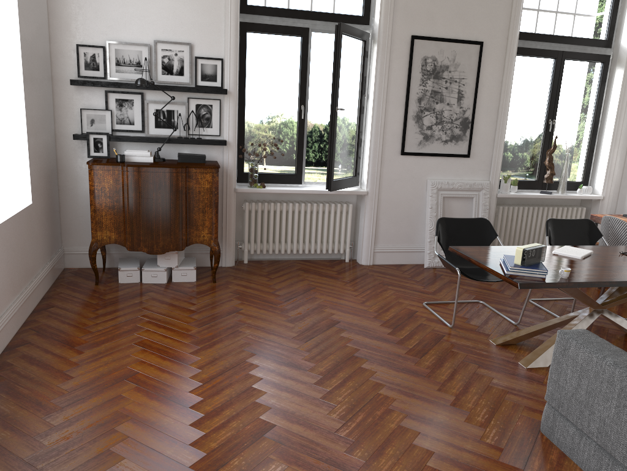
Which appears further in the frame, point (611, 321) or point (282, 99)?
point (282, 99)

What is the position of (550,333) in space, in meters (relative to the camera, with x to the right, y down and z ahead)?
(2.08, 0.75, 4.76)

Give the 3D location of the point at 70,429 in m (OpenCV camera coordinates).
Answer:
(-1.34, 1.01, 3.00)

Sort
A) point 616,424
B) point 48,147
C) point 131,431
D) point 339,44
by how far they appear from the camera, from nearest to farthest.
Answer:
point 616,424 → point 131,431 → point 48,147 → point 339,44

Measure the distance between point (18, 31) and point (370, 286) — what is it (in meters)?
3.93

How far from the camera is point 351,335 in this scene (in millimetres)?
4477

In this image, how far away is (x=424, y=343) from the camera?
14.5ft

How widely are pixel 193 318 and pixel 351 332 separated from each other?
1.36m

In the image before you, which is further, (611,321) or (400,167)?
(400,167)

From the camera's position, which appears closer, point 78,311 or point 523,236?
point 78,311

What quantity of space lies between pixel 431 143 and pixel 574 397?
13.2ft

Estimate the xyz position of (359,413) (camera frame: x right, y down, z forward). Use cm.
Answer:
(28, 101, 332)

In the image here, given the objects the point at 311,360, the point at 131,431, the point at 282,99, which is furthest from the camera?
the point at 282,99

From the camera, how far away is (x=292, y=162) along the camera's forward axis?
641 centimetres

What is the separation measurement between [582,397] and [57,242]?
4.98 meters

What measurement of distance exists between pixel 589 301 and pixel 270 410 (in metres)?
2.67

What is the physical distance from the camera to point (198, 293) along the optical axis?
5.29 m

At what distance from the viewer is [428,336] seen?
4.55 meters

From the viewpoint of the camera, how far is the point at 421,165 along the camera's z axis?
648 cm

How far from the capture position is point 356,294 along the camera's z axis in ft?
18.1

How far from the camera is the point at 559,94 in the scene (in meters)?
6.96

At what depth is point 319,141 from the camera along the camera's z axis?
31.2ft

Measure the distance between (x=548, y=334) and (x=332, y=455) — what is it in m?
2.70
